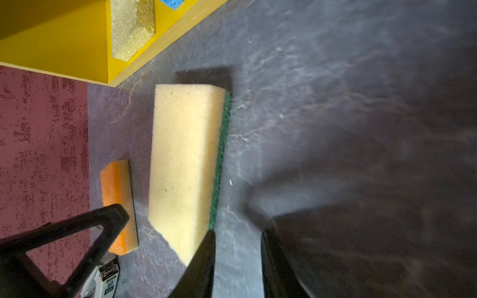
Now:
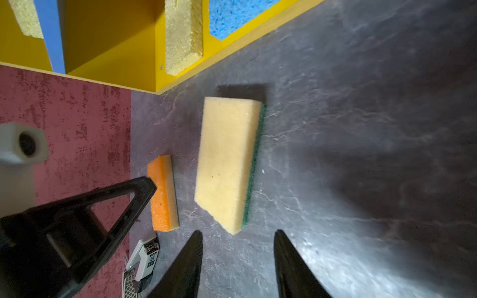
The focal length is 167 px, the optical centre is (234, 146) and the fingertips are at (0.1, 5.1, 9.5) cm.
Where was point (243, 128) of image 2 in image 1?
[200, 124]
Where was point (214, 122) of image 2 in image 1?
[166, 118]
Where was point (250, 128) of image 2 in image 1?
[209, 125]
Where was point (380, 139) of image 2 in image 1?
[390, 139]
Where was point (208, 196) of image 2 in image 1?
[162, 216]
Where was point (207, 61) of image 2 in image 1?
[162, 40]
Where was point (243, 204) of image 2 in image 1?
[205, 227]
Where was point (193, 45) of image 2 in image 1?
[140, 17]
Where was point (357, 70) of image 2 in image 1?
[353, 37]
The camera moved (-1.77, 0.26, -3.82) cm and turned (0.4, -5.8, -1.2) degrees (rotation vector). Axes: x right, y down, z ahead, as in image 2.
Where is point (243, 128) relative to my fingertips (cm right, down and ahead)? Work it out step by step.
Same point in image 1: (200, 124)
Lens distortion: small
With the camera's turn undone = (200, 124) rotated by (-0.4, 5.8, 1.2) degrees = (218, 125)
Shift in x = 218 - 243 = -25 px
Pixels from centre = 218 - 234 = -16 px
Depth = (focal length * move right - pixels from centre * move ahead) / shift = (167 * (-1.77) - (-16) * (-3.82)) / (-25) = (-295.59 - 61.12) / (-25) = -356.71 / (-25) = 14.3 cm
Right of the camera ≈ 0.7 cm
Down from the camera ≈ -1.4 cm
Offset = (right, down, depth) - fingertips = (0.7, -1.4, 14.3) - (0.1, 5.1, 9.5) = (0.6, -6.5, 4.8) cm
Between the fingers? no
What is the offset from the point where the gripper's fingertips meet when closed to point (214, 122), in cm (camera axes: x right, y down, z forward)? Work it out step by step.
Same point in image 1: (166, 118)
Lens distortion: small
With the camera's turn undone = (166, 118) rotated by (-0.4, 5.8, 1.2) degrees = (186, 119)
Shift in x = 186 - 214 = -28 px
Pixels from centre = 186 - 234 = -48 px
Depth = (focal length * move right - pixels from centre * move ahead) / shift = (167 * (-1.77) - (-48) * (-3.82)) / (-28) = (-295.59 - 183.36) / (-28) = -478.95 / (-28) = 17.1 cm
Right of the camera ≈ -2.1 cm
Down from the camera ≈ -2.2 cm
Offset = (right, down, depth) - fingertips = (-2.1, -2.2, 17.1) - (0.1, 5.1, 9.5) = (-2.2, -7.3, 7.6) cm
Between the fingers? no
